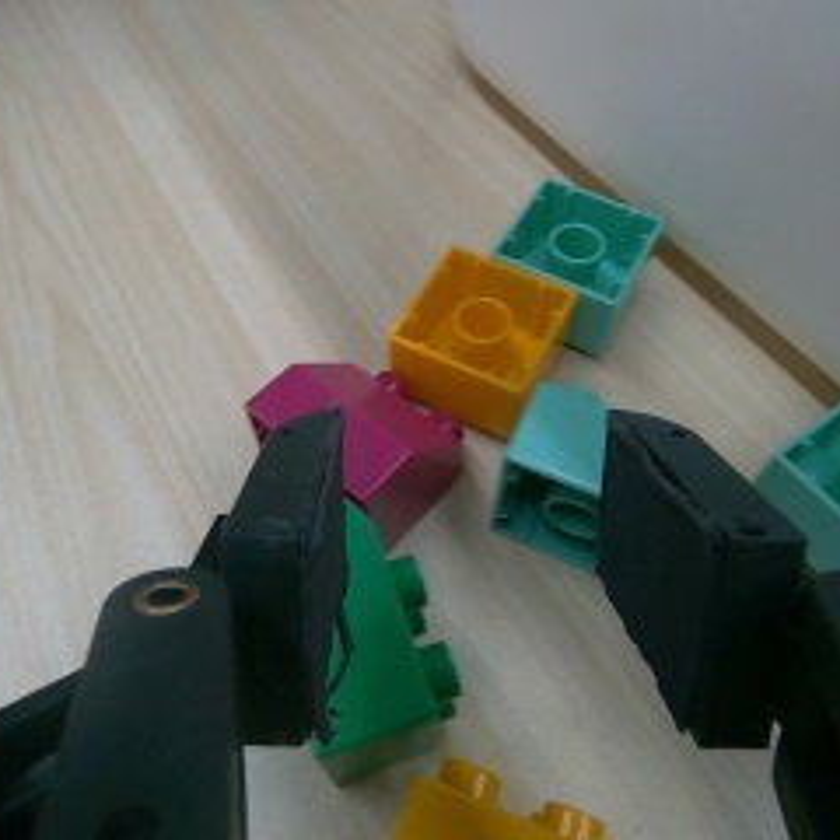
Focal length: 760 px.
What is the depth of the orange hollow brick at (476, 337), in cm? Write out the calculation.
True size ≈ 3.6 cm
Endpoints: (442, 407), (512, 266)
Size in the image = √((512 − 442)² + (407 − 266)²) = 157 px
Depth = focal length × true size ÷ size in the image = 760 × 3.6 ÷ 157 = 17.4 cm
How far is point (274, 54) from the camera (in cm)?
25.9
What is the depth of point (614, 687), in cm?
14.5
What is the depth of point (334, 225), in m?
0.214
